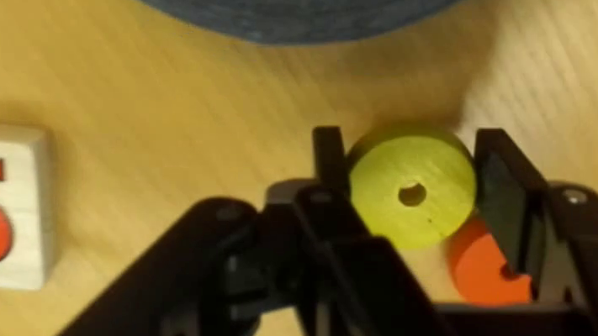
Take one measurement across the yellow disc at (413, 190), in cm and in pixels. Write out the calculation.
True span ≈ 3.6 cm
Edges: (408, 123), (418, 249)
Span in the image = √((418 − 408)² + (249 − 123)²) = 126 px
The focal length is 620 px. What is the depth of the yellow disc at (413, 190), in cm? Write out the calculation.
Distance = focal length × true span ÷ span in the image = 620 × 3.6 ÷ 126 = 17.7 cm
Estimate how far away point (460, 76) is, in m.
0.18
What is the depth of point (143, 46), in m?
0.18
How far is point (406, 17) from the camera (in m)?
0.13
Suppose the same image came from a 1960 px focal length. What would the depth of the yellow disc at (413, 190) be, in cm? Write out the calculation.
Distance = focal length × true span ÷ span in the image = 1960 × 3.6 ÷ 126 = 56.0 cm
